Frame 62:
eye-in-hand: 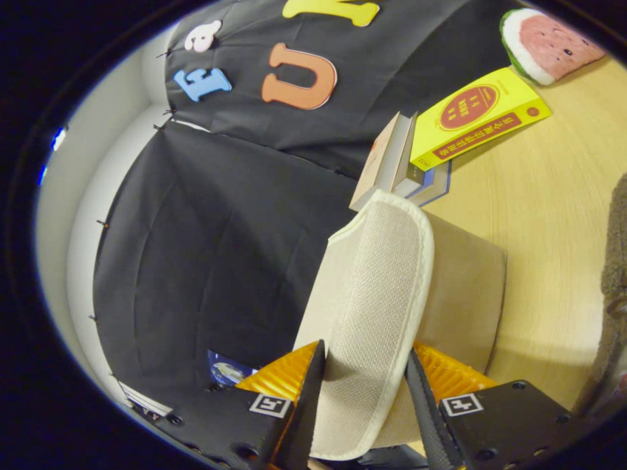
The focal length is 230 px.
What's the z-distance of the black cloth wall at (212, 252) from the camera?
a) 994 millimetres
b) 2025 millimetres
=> a
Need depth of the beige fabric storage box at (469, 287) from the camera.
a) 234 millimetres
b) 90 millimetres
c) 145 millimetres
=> c
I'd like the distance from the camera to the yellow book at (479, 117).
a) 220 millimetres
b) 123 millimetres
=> a
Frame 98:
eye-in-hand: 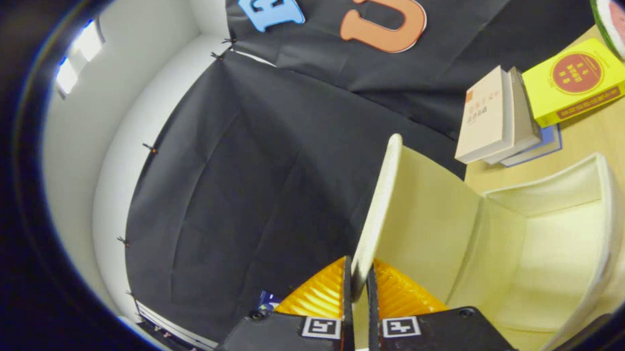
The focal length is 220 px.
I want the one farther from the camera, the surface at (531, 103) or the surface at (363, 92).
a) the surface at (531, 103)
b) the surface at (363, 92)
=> b
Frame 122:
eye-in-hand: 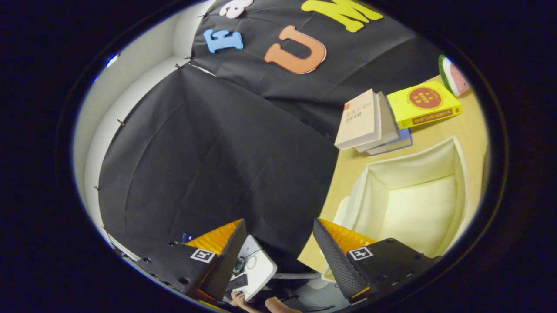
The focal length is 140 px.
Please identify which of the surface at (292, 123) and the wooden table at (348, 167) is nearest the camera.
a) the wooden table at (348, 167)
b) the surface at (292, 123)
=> a
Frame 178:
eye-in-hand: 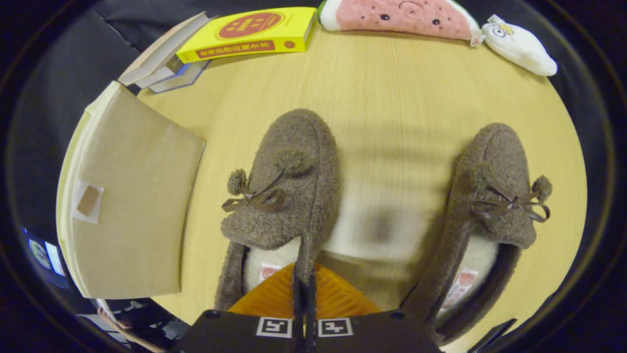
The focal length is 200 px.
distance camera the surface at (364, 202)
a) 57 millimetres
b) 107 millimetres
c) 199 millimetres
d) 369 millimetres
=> c
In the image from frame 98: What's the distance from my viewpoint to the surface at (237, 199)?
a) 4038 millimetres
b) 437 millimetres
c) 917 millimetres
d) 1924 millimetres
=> c
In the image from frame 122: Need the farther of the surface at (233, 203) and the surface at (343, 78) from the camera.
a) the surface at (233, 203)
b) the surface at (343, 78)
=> a
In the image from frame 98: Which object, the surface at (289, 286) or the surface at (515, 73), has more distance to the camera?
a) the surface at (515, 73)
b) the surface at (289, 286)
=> b
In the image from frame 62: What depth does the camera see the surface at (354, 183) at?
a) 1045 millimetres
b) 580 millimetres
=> a
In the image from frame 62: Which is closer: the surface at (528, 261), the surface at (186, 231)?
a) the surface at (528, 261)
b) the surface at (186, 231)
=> a
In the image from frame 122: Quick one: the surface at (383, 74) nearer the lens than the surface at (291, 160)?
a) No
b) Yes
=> b
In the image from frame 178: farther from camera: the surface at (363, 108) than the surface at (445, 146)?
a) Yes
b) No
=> a
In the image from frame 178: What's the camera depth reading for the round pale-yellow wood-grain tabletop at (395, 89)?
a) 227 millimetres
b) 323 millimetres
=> a
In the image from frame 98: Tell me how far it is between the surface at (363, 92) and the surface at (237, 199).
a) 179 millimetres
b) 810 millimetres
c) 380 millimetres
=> b
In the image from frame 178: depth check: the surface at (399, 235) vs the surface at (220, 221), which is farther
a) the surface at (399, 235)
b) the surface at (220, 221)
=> b
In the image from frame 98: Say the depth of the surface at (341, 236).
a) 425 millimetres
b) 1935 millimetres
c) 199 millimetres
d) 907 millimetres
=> d
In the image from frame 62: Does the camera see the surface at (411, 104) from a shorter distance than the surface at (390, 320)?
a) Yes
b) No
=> b
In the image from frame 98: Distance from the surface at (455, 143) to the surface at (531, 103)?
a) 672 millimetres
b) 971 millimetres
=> a
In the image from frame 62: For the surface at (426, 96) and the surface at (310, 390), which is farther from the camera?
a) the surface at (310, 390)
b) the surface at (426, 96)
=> b
